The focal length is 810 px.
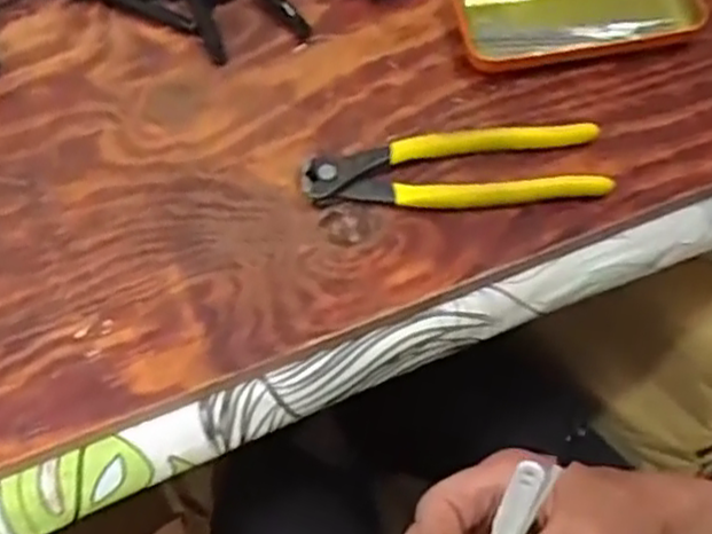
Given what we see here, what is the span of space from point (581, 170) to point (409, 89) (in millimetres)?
117

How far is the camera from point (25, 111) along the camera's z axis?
511 millimetres

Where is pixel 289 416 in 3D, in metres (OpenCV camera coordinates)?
(-0.035, 0.079, 0.432)

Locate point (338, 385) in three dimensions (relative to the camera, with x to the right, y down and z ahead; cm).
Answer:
(-0.9, 6.3, 43.4)

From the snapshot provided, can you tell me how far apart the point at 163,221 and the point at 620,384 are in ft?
1.53

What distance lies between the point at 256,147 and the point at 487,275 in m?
0.16

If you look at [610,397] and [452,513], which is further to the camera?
[610,397]

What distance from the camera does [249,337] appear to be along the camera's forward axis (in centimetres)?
42.3

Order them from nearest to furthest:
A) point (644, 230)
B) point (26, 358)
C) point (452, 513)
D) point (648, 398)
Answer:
point (452, 513) < point (26, 358) < point (644, 230) < point (648, 398)

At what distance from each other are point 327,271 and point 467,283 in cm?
7.5

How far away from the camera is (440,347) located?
446 millimetres

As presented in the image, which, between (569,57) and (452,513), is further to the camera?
(569,57)

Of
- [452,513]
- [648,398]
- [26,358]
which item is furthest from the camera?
[648,398]

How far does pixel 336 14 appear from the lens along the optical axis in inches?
20.81

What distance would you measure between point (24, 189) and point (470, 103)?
0.27 m

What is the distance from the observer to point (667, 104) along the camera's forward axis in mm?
487

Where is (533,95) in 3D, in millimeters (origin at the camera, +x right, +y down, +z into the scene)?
(107, -104, 492)

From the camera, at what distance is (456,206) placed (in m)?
0.45

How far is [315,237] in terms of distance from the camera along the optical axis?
445mm

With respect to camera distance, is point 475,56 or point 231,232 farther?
point 475,56

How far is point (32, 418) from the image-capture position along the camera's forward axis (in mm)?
403

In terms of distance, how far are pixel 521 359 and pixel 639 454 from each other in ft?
0.51

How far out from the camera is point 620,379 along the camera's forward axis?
734mm
